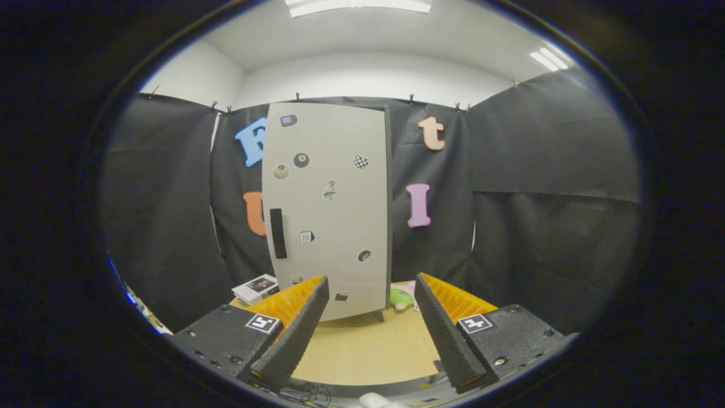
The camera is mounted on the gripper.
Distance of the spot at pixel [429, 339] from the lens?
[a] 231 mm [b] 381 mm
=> b
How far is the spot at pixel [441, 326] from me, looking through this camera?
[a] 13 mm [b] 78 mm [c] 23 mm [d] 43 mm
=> b
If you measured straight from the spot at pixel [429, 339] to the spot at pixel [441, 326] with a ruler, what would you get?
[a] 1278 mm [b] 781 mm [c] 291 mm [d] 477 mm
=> d
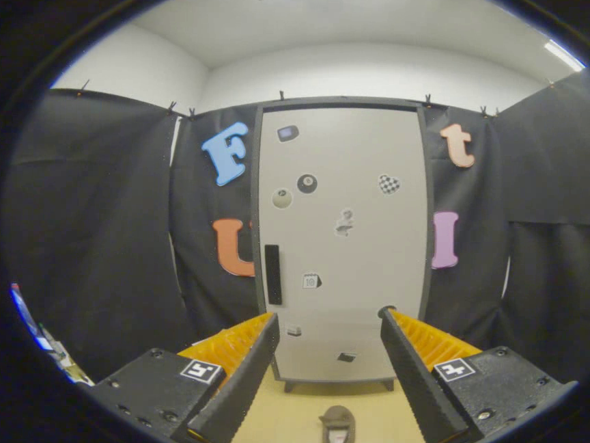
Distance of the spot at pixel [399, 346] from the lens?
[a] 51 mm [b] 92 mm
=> b
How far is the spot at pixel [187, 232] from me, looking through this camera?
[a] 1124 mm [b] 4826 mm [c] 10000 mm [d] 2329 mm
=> a
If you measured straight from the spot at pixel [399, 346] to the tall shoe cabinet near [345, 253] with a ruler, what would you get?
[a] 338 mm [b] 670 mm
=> a
